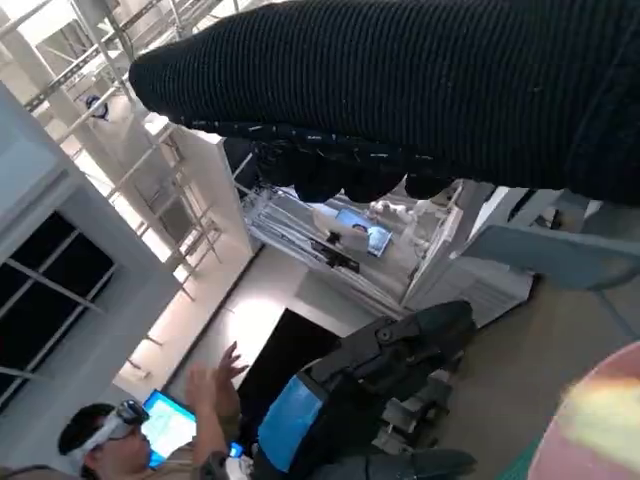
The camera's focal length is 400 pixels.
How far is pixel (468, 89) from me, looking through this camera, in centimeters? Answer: 7.7 cm
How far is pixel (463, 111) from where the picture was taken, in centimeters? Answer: 7.9 cm
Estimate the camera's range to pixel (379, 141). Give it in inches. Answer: 3.5 in
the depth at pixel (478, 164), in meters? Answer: 0.084 m
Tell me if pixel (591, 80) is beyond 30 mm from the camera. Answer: yes
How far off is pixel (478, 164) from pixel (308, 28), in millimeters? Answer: 47 mm
